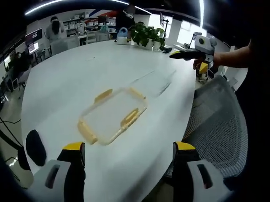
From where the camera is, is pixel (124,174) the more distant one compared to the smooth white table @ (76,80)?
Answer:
No.
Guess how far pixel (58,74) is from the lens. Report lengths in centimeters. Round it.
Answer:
Approx. 33 centimeters.
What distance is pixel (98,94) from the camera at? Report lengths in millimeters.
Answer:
Approx. 268 millimeters.
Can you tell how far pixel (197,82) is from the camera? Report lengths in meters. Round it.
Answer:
Approx. 2.29 meters.
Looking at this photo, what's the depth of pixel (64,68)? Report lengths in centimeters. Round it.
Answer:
Approx. 37 centimeters.
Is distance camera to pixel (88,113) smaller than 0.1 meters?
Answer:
No.
